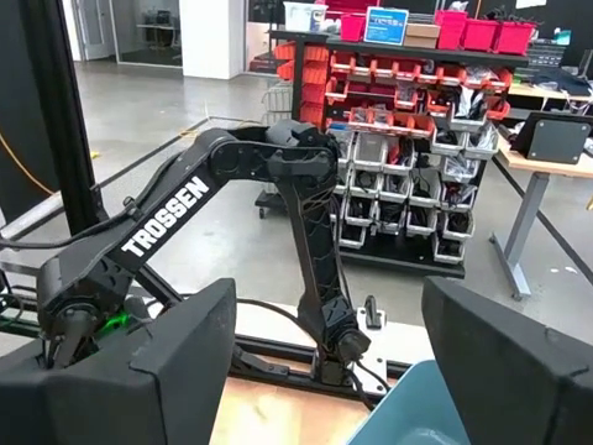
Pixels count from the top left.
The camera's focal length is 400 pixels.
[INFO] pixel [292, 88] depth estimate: 260.2 centimetres
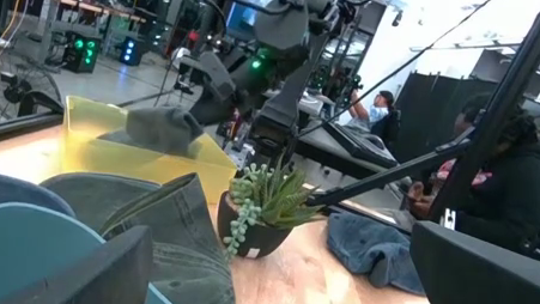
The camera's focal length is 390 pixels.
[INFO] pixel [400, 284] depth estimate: 58.4 centimetres
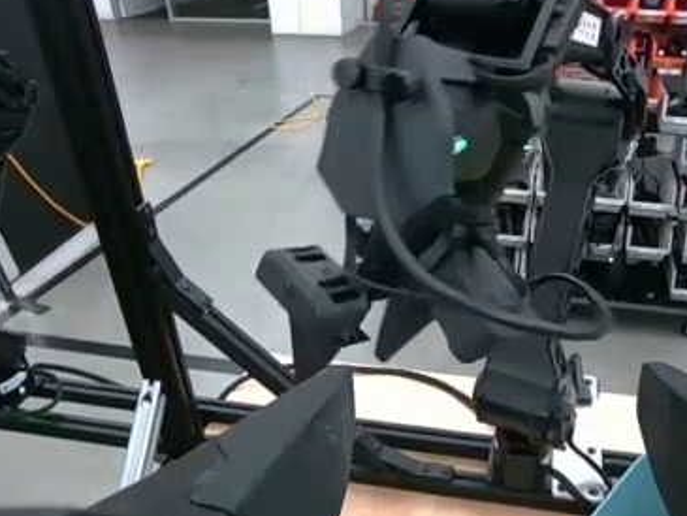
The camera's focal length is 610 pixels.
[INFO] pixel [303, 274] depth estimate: 32.4 centimetres
